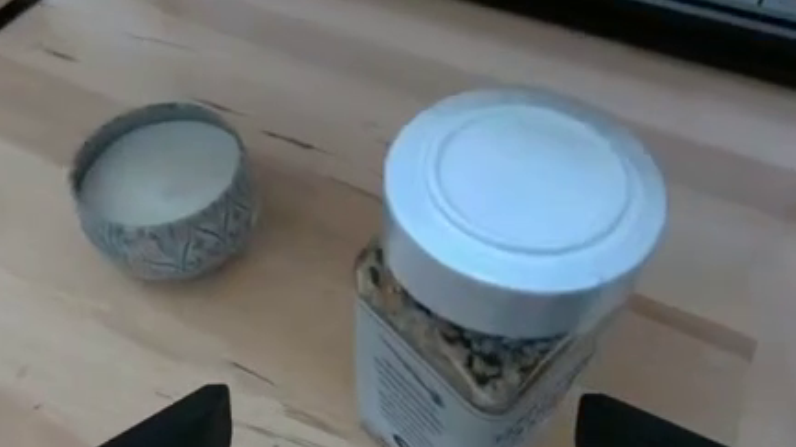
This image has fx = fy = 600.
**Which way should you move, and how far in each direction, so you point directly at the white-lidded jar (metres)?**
0.016 to the right, 0.040 up

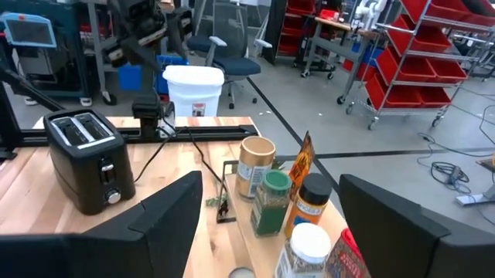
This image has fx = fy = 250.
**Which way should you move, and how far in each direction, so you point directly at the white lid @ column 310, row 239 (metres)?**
0.059 to the right, 0.149 down

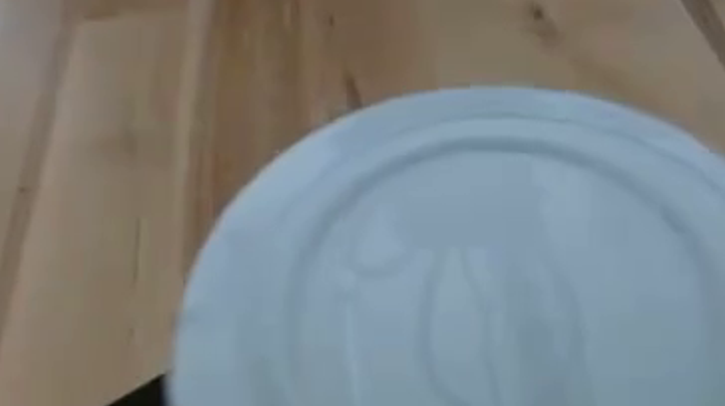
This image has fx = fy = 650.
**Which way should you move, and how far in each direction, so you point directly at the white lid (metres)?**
0.003 to the right, 0.029 up

